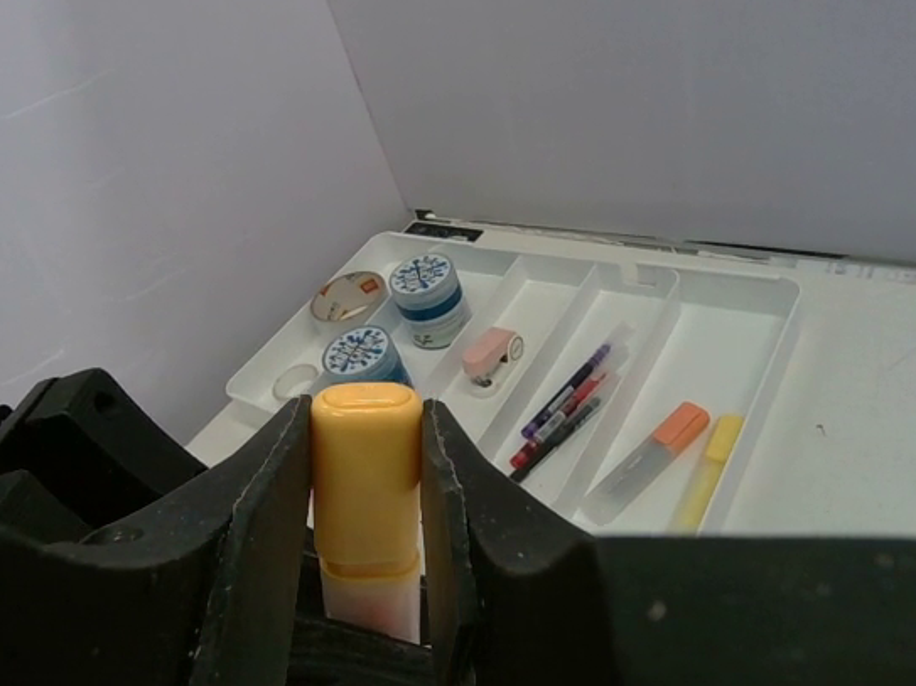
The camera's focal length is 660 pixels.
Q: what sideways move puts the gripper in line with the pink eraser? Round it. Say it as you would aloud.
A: Nine centimetres right.
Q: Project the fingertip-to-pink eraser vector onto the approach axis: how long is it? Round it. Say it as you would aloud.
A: Twenty-seven centimetres.
